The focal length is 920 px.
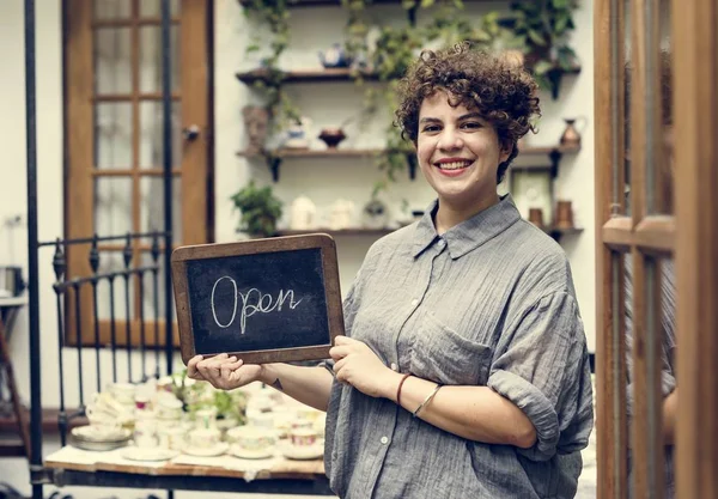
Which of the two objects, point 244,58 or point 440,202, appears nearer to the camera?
point 440,202

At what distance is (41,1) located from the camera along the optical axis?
4.71 m

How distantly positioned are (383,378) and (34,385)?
1595mm

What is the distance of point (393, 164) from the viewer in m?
4.46

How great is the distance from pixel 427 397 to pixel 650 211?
0.62 meters

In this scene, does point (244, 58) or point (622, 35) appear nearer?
point (622, 35)

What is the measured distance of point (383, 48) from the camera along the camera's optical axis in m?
4.47

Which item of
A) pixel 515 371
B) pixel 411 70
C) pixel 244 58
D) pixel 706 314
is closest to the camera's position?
pixel 706 314

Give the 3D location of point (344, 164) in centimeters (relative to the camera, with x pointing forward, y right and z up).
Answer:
(471, -8, 43)

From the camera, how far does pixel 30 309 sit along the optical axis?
2.72 meters

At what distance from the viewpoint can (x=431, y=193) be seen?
183 inches

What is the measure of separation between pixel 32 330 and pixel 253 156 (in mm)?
2129

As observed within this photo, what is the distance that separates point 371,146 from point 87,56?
154 cm

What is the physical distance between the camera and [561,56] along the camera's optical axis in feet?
14.3

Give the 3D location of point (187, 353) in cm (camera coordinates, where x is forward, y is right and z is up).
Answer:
(174, -32, -20)

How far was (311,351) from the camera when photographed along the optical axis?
1.69 m

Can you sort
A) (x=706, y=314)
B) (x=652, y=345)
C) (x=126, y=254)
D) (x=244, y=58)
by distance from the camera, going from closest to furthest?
1. (x=706, y=314)
2. (x=652, y=345)
3. (x=126, y=254)
4. (x=244, y=58)

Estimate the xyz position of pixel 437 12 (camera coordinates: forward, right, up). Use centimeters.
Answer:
(451, 38, 116)

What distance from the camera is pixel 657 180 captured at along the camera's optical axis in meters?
0.87

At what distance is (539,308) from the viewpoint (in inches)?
54.7

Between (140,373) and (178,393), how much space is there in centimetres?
200

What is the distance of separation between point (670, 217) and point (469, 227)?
2.45 feet
